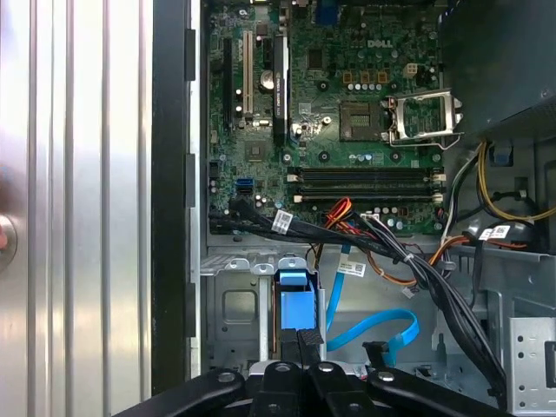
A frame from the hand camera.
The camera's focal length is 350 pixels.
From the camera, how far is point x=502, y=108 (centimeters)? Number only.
27.9
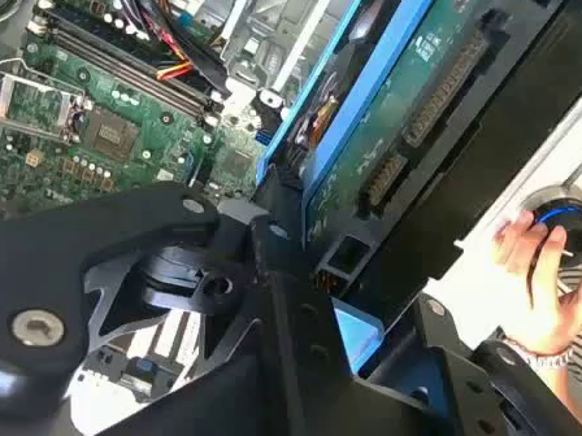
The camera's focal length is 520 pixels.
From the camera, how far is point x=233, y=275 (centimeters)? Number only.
11.1
